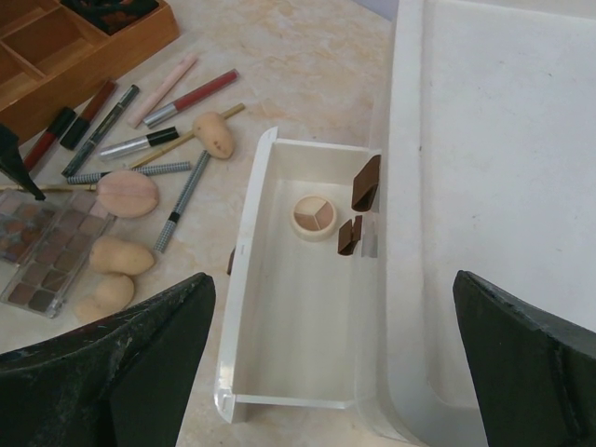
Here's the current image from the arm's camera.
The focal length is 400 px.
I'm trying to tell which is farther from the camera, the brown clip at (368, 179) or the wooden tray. Of the two, the brown clip at (368, 179) and the wooden tray, the farther is the wooden tray.
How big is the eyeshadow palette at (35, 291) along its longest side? Taking its longest dimension, the eyeshadow palette at (35, 291) measures about 12 cm.
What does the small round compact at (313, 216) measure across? The small round compact at (313, 216) has a width of 5 cm.
